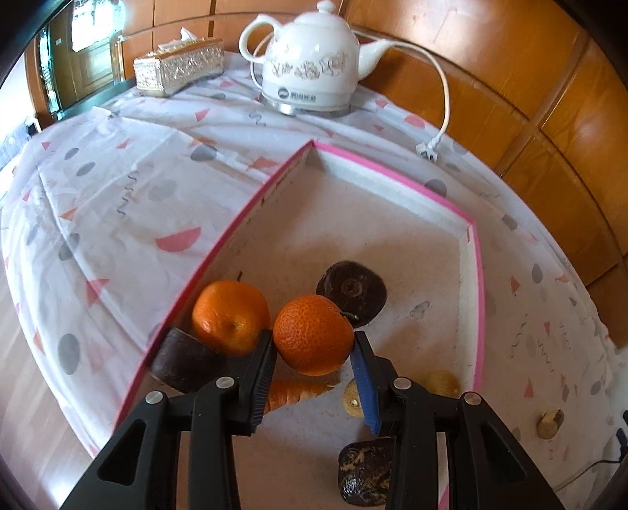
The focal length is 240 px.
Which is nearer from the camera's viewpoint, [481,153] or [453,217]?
[453,217]

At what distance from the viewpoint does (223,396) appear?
2.64 inches

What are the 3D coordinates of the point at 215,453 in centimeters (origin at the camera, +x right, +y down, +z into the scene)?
(-2.4, 4.5, 4.4)

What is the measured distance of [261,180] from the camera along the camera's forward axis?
0.210m

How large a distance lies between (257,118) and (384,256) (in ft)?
0.777

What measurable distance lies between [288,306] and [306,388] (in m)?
0.050

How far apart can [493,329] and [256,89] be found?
0.499 meters

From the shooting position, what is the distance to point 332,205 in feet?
0.669

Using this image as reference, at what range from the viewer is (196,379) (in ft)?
0.306

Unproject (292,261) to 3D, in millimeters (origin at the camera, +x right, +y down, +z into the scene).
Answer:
(-14, -8, 169)

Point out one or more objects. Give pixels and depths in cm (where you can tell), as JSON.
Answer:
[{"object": "white electric kettle", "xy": [310, 67], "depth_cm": 23.0}, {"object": "shallow pink-rimmed white tray", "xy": [391, 175], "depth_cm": 20.9}, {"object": "tissue box", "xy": [179, 67]}, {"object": "orange mandarin", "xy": [312, 334], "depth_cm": 9.7}]

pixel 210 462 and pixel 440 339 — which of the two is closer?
pixel 210 462

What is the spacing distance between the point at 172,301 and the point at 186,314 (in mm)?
35

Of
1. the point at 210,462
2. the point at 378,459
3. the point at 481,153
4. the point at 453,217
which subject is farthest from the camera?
the point at 481,153

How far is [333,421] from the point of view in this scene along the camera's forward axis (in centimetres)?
12.2

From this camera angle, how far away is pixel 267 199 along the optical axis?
17.5 cm

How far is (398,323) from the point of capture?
0.162m

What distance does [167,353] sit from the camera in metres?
0.094
